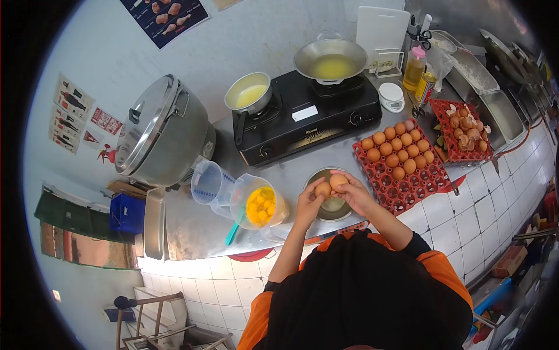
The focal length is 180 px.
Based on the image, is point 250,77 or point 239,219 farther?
point 250,77

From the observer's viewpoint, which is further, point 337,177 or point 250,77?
point 250,77

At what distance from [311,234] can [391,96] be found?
26.11 inches

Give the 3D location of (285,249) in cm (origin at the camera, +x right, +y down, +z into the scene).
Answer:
(-2.9, 19.7, 43.6)

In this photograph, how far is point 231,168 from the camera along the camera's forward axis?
91.9 cm

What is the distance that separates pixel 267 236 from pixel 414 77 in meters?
0.85

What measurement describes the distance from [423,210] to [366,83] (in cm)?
115.9

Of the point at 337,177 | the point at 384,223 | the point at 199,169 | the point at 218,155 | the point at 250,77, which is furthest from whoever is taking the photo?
the point at 218,155

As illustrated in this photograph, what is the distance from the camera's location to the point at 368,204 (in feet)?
1.36

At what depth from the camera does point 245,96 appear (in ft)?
2.20

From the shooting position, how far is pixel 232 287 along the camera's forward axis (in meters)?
1.42

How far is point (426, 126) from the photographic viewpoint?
599 millimetres

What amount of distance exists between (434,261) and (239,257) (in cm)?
91.0

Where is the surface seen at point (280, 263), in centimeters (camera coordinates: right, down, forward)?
(-4.3, 23.6, 42.9)

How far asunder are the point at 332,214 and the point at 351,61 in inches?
23.32

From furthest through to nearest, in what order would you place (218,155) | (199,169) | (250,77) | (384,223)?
(218,155)
(250,77)
(199,169)
(384,223)

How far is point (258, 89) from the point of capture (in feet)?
2.24

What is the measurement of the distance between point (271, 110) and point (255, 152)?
0.18m

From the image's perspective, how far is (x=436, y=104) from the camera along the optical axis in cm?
52.9

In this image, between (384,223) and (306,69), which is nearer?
(384,223)

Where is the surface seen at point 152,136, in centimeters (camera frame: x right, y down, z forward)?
(-46.5, -11.9, 42.6)

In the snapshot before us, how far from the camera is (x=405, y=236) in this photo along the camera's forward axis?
1.188 ft

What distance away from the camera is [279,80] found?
0.71m
